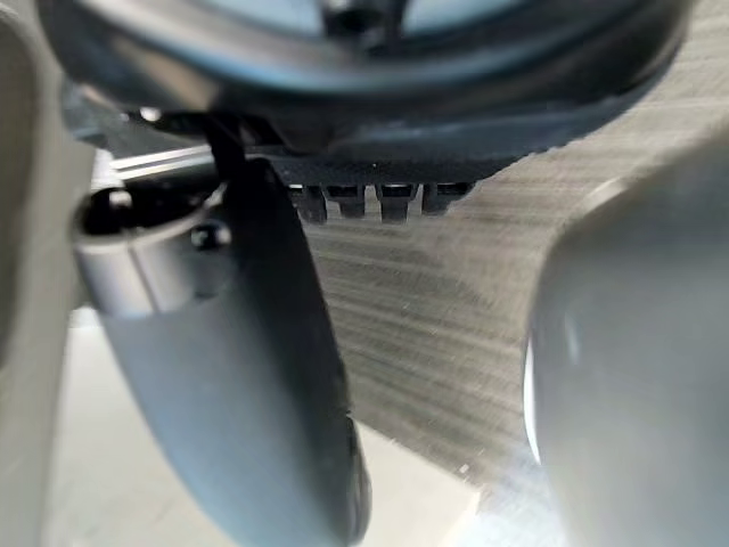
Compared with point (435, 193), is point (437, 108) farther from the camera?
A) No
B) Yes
A)
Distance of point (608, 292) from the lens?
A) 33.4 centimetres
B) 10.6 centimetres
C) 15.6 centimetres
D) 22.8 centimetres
C)
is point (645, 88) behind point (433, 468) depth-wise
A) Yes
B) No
B)
